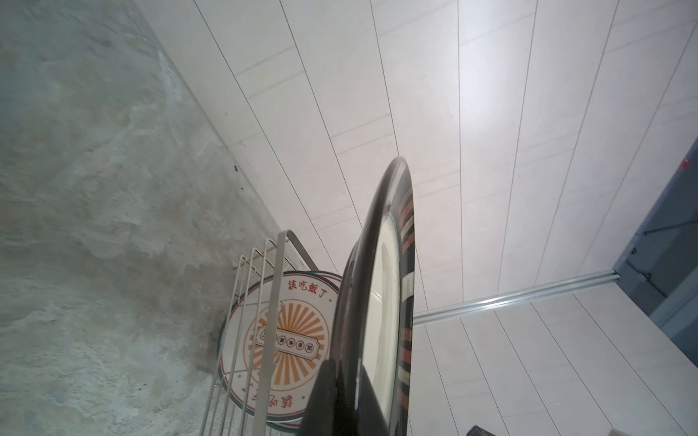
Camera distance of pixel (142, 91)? Its depth is about 0.320 meters.
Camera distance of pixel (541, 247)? Its depth is about 0.743 meters.
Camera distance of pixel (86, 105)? Its depth is about 0.245 meters.
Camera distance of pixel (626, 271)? Its depth is about 0.781 meters.
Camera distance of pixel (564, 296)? Its depth is about 0.844 meters.
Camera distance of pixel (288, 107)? Its depth is about 0.473 meters.
